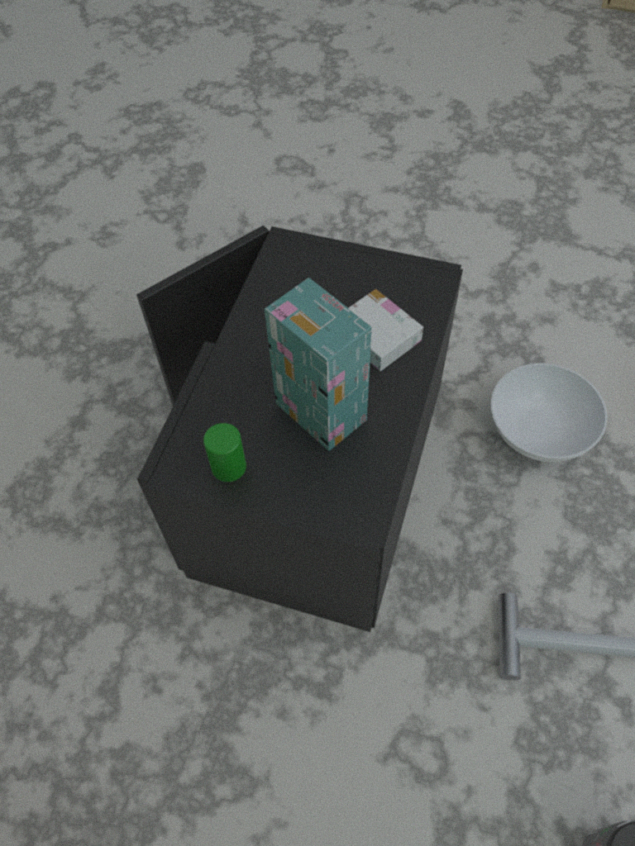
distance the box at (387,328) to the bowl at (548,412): 41.1 centimeters
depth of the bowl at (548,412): 122.5 centimeters
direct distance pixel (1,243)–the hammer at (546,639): 118.8 centimeters
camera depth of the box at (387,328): 94.3 centimeters
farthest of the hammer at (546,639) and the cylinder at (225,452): the hammer
